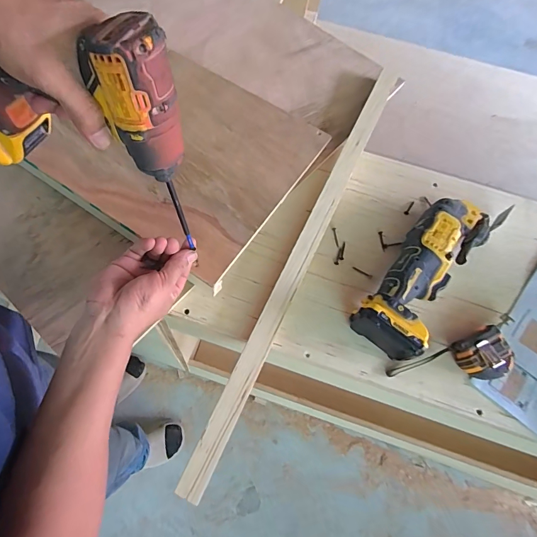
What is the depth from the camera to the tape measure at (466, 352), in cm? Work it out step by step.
Edge pixels: (385, 373), (511, 319)
Real span parallel to the image plane ≈ 18.1 cm
Apparent span = sqrt((511 - 385)^2 + (373 - 319)^2) = 137 px
Focal length ≈ 360 px
Distance from the camera = focal length * real span / apparent span = 360 * 18.1 / 137 = 47.6 cm
